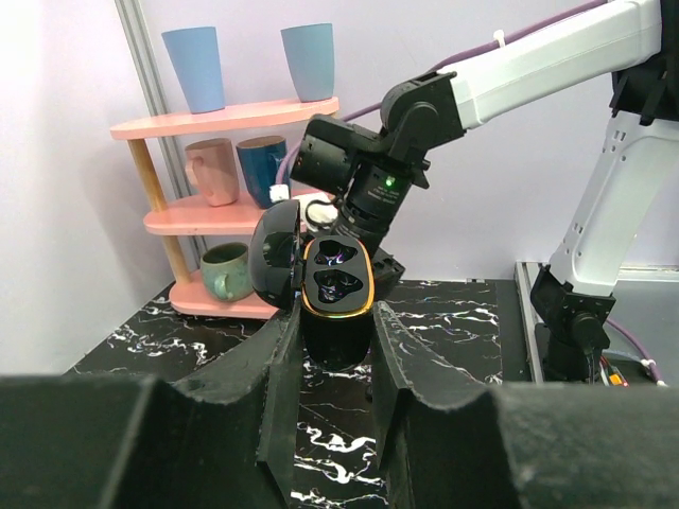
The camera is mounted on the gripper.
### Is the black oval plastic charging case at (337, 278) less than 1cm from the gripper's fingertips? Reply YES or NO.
NO

